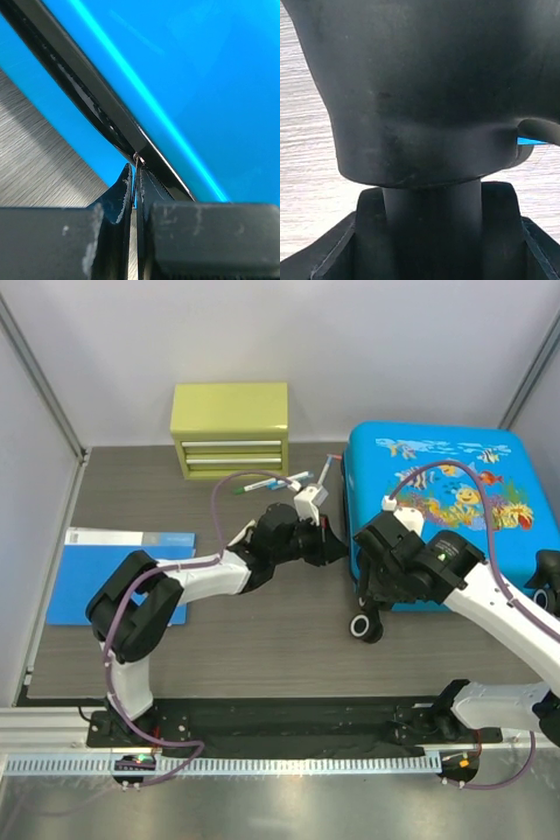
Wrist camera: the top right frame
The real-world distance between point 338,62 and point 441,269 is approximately 5.7cm.
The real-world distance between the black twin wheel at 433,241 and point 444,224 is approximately 0.5cm.
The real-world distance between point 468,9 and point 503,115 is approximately 2.2cm.
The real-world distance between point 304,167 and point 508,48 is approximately 30.7cm.
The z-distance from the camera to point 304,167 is 36.3cm.
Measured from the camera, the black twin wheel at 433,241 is 10.7cm away.
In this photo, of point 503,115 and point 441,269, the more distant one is point 441,269.
